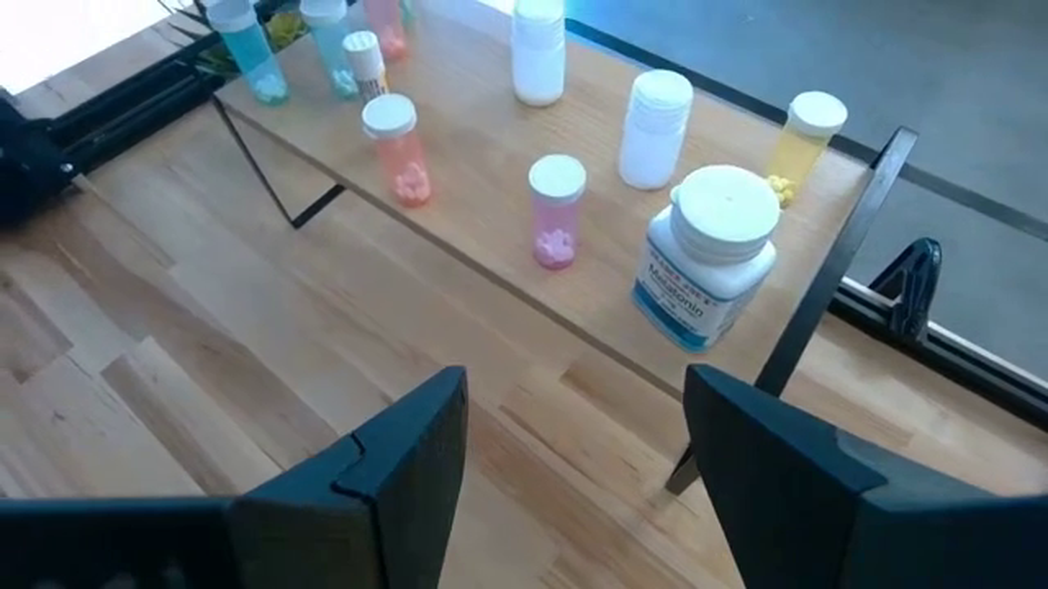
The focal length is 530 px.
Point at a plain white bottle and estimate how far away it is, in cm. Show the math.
Position in the image: (536, 40)
Edge pixels: (511, 53), (565, 53)
Apparent size = 565 - 511 = 54 px
Real size ≈ 3.4 cm
Distance = focal length × real size / apparent size = 530 × 3.4 / 54 = 33.4 cm
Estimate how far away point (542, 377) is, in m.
0.42
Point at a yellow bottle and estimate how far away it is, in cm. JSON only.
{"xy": [816, 116], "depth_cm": 26.0}
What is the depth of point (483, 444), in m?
0.39
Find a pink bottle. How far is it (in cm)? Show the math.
Position in the image: (559, 172)
Edge pixels: (534, 211), (578, 211)
Apparent size = 578 - 534 = 44 px
Real size ≈ 2.1 cm
Distance = focal length × real size / apparent size = 530 × 2.1 / 44 = 25.3 cm
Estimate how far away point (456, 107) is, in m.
0.36
